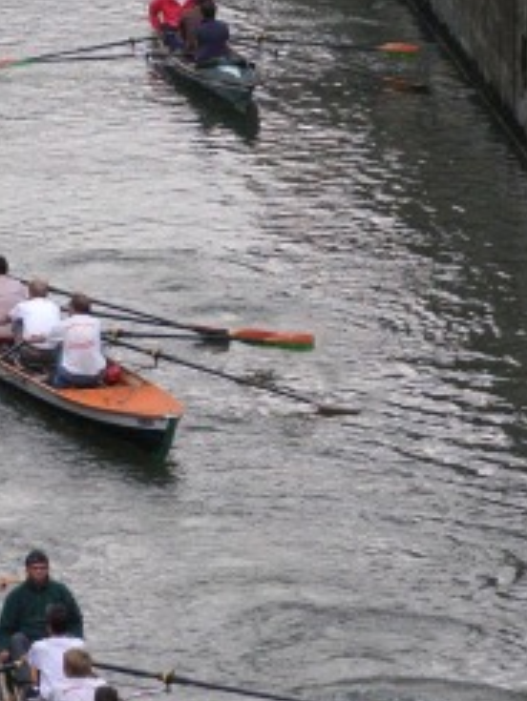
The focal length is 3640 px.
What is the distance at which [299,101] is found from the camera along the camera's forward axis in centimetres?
5394

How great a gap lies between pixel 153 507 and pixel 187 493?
0.56 meters

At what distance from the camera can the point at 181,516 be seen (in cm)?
3795

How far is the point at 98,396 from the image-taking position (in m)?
40.1

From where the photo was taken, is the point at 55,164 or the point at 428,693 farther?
the point at 55,164

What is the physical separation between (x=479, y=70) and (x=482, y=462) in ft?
52.5

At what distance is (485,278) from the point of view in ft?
150

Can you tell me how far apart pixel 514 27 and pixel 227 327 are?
10054mm

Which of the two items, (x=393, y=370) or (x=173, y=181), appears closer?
(x=393, y=370)

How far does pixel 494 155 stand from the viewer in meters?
51.0

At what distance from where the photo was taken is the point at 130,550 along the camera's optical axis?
36987mm

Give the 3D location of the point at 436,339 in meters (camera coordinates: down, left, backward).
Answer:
(-0.14, -2.06, -43.48)

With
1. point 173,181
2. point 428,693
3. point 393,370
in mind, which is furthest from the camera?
point 173,181

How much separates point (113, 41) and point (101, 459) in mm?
18726

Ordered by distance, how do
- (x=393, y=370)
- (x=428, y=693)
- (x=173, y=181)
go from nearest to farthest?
(x=428, y=693)
(x=393, y=370)
(x=173, y=181)

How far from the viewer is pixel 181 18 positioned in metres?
55.3

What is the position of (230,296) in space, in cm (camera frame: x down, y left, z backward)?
(-67, 41, -4490)

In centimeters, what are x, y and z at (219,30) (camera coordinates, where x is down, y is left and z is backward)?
(-475, 66, -5394)

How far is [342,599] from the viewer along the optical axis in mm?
35684

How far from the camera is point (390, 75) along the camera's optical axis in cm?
5518

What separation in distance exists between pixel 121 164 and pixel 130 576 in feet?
50.1

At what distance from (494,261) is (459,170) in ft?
14.1

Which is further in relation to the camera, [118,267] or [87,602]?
[118,267]
